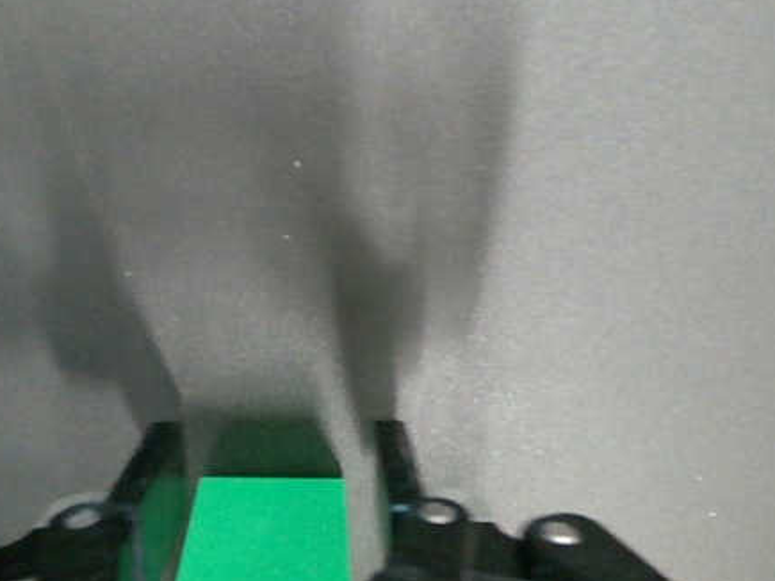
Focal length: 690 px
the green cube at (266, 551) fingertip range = 35 mm
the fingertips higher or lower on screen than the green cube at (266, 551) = higher
